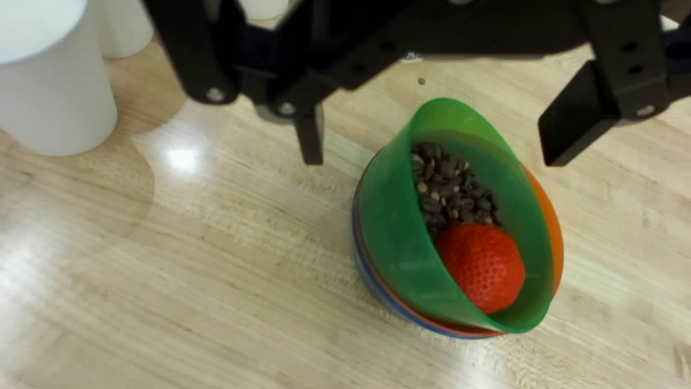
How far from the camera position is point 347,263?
233 millimetres
